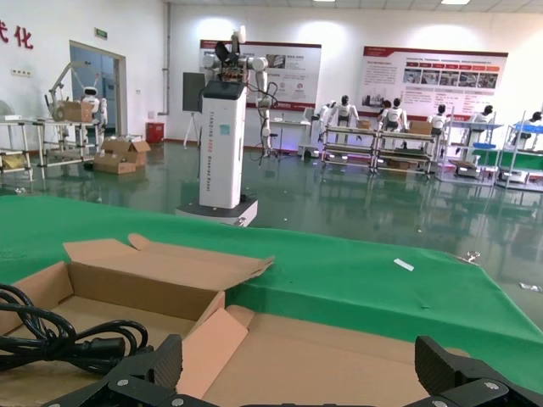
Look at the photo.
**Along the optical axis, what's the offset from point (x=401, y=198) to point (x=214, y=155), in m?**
-1.84

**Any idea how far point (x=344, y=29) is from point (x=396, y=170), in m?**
2.75

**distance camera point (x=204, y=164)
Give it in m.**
2.58

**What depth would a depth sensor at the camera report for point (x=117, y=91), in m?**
6.11

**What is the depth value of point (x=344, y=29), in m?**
6.04

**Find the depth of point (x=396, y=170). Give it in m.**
5.95

